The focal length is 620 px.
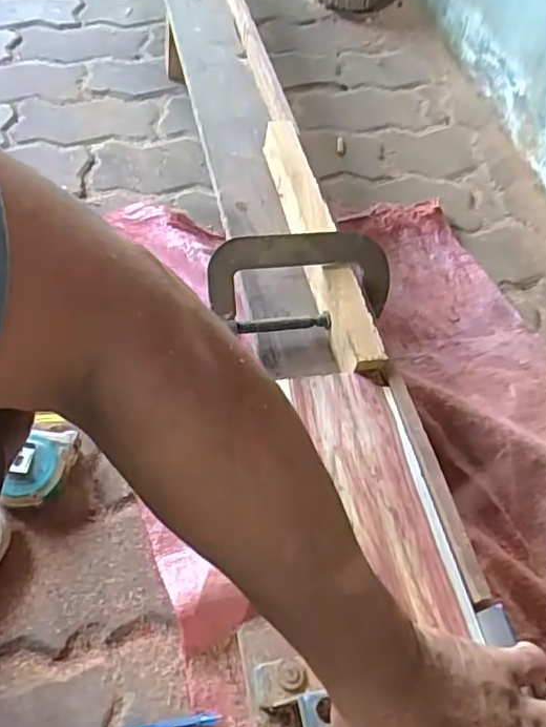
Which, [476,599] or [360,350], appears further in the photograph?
[360,350]

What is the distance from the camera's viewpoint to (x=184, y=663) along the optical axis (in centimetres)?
53.2

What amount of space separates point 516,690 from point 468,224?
67.6 cm

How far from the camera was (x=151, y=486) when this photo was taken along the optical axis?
26.4cm

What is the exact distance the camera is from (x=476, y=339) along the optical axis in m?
0.779

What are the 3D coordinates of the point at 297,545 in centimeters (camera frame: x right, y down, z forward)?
(1.0, 8.0, 28.0)

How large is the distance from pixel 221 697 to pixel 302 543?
1.024 ft

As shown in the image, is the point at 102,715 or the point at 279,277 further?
the point at 279,277

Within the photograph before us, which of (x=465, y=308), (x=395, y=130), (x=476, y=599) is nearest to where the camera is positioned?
(x=476, y=599)

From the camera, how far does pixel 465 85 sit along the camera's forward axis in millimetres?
1087

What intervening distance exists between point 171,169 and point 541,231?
539 millimetres

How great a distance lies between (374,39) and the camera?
1193 millimetres

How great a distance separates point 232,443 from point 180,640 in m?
0.368

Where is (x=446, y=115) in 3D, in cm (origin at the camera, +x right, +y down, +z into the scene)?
(29.1, -42.0, 105.8)

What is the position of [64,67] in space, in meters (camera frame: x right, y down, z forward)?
(-0.346, -0.491, 0.988)

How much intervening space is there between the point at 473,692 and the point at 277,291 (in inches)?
15.13

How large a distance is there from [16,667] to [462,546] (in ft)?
1.229

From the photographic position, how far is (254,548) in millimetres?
275

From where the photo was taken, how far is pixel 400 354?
29.35 inches

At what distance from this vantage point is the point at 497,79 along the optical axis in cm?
103.1

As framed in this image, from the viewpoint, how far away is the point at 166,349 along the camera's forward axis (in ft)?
0.716

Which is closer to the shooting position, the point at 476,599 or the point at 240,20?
the point at 476,599

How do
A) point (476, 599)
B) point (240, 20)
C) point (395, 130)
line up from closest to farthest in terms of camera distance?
point (476, 599)
point (240, 20)
point (395, 130)
